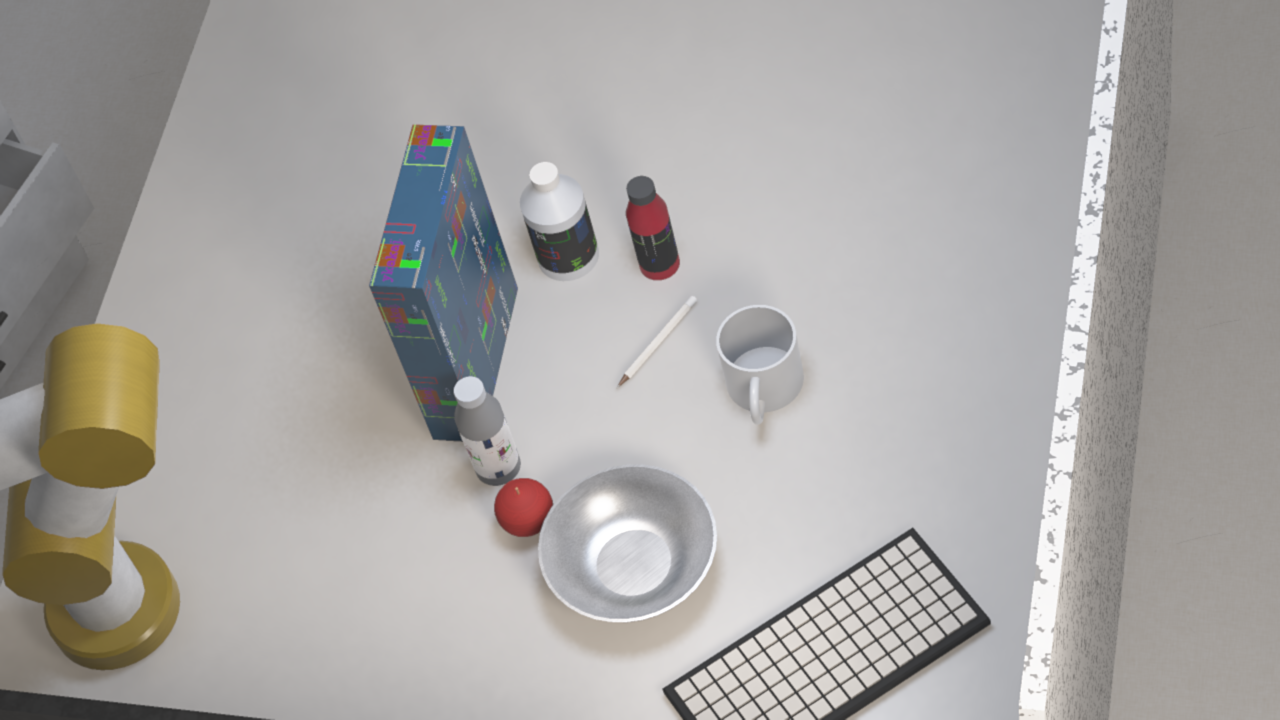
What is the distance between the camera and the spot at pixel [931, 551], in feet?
8.5 ft
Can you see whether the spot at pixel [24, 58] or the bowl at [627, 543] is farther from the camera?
the spot at pixel [24, 58]
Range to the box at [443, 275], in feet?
8.5 ft
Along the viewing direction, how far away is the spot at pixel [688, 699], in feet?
8.3 ft
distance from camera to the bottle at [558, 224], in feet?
9.1 ft
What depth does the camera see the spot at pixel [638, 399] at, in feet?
9.1 ft
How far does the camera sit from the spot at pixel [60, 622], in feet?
8.8 ft
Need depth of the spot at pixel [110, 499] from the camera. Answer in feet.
8.1 ft
